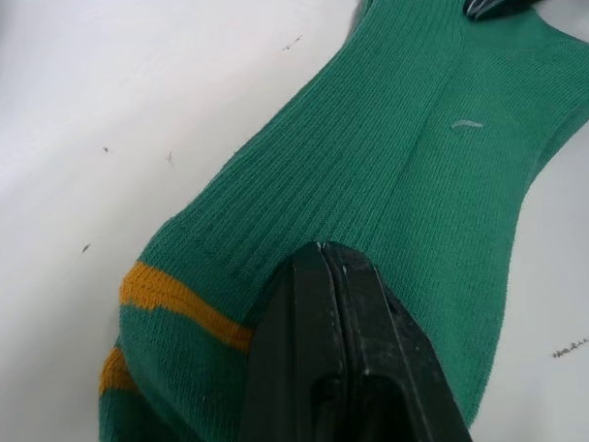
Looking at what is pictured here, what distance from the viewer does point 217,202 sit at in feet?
0.298

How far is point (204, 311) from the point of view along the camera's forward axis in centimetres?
8.1

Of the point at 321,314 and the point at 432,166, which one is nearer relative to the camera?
the point at 321,314

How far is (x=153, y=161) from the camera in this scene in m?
0.110

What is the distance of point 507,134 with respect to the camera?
125 mm

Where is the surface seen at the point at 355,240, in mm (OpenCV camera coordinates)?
(15, 5, 98)

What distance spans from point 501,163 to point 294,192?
6.9 cm

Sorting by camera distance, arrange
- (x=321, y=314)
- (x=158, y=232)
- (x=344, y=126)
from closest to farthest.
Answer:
1. (x=321, y=314)
2. (x=158, y=232)
3. (x=344, y=126)

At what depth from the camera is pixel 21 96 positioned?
0.114 metres

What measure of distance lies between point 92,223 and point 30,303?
24mm

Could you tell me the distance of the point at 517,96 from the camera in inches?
5.26

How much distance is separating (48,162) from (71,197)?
14 mm

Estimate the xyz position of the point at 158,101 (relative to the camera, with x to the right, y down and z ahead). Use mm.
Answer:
(-43, -38, 120)

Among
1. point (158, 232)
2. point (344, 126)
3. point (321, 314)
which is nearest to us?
point (321, 314)

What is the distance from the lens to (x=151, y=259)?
0.269 ft

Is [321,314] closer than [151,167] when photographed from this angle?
Yes

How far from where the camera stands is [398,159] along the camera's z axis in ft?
0.364

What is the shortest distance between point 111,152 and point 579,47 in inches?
6.88

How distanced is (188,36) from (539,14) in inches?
6.02

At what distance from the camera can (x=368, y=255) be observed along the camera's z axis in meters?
0.097

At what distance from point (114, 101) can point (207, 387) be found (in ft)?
0.300

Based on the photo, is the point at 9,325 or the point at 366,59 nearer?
the point at 9,325

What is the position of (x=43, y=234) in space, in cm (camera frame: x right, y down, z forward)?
(-6.6, 0.3, 9.8)
